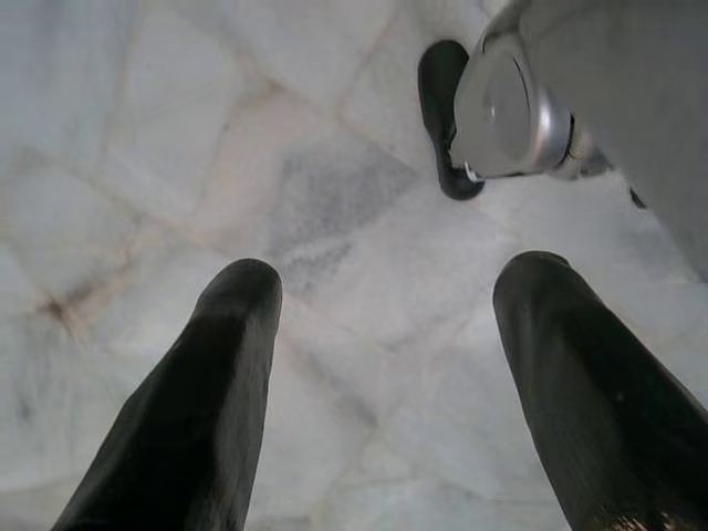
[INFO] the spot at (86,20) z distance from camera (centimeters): 52.9
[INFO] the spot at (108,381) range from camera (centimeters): 69.9
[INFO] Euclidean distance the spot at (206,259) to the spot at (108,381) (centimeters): 27.9
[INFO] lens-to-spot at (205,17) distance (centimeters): 52.0
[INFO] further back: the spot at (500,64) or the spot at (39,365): spot at (39,365)
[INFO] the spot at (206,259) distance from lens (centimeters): 61.3
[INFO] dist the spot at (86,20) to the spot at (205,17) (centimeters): 14.7
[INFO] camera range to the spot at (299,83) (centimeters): 53.7
